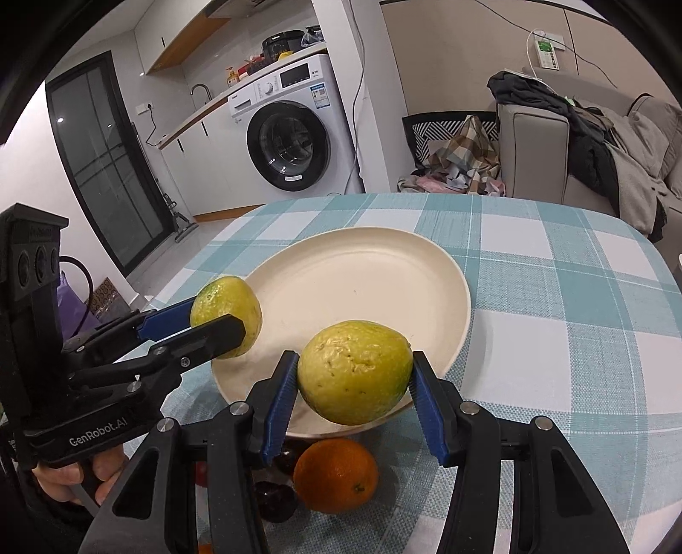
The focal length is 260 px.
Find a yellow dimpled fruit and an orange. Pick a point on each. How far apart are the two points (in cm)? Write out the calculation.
Yellow dimpled fruit: at (356, 366), depth ≈ 9.5 cm
Orange: at (335, 474), depth ≈ 9.2 cm
Difference in the image plane ≈ 5.0 cm
Depth difference = 9.5 - 9.2 = 0.3 cm
Distance = √(difference in the image plane² + depth difference²) = √(5.0² + 0.3²) = 5.0 cm
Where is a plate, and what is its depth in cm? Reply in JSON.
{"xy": [391, 278], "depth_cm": 21.8}
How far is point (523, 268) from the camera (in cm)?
19.6
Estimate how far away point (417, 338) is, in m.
0.171
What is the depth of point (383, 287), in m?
0.214
